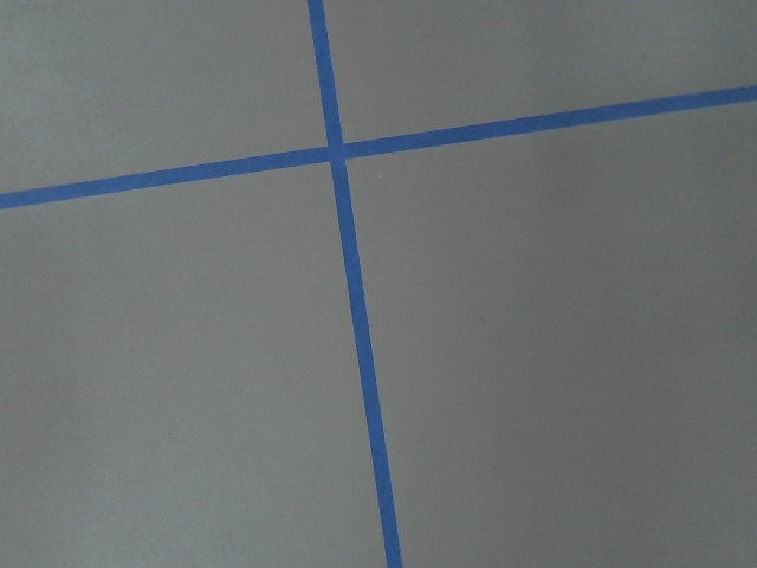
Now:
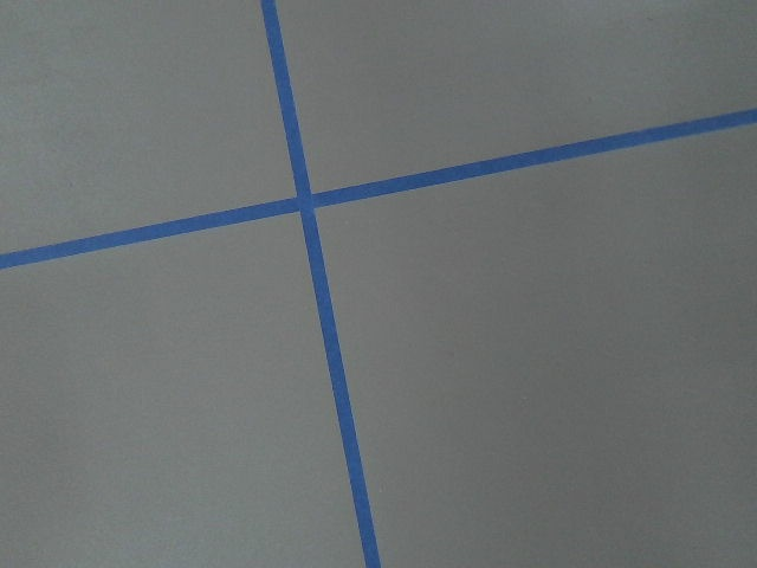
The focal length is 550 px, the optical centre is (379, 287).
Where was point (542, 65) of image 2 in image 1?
[596, 17]
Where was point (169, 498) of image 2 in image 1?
[181, 455]
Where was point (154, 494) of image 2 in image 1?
[165, 450]
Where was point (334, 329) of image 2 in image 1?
[360, 288]
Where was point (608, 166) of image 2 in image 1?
[660, 129]
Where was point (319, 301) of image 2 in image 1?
[347, 258]
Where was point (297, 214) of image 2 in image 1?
[327, 165]
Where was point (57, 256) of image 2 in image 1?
[71, 196]
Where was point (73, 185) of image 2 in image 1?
[90, 121]
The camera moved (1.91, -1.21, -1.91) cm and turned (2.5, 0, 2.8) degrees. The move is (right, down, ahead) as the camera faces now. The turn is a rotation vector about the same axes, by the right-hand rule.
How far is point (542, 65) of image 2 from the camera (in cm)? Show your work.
In image 1: (596, 17)
Lens distortion: small
With the camera's turn undone = (596, 17) rotated by (-2.5, 0, -2.8) degrees = (579, 36)
Parallax in x = 579 - 542 = 37 px
Pixels from centre = 579 - 379 = 200 px
Depth = (focal length * move right - pixels from centre * move ahead) / parallax = (550 * 1.91 - 200 * (-1.91)) / 37 = (1050.5 - (-382)) / 37 = 1432.5 / 37 = 38.7 cm
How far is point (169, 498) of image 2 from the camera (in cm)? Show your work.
In image 1: (181, 455)
Lens distortion: small
With the camera's turn undone = (181, 455) rotated by (-2.5, 0, -2.8) degrees = (187, 491)
Parallax in x = 187 - 169 = 18 px
Pixels from centre = 187 - 379 = -192 px
Depth = (focal length * move right - pixels from centre * move ahead) / parallax = (550 * 1.91 - (-192) * (-1.91)) / 18 = (1050.5 - 366.72) / 18 = 683.78 / 18 = 38.0 cm
